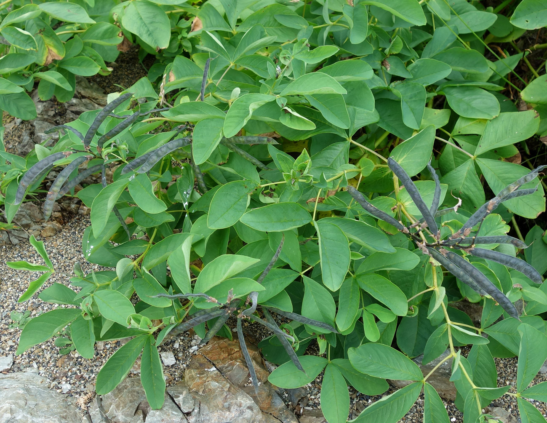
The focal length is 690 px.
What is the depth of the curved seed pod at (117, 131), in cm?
57.1
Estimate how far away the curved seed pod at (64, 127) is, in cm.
59.7
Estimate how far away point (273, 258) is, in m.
0.55
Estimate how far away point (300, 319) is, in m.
0.57
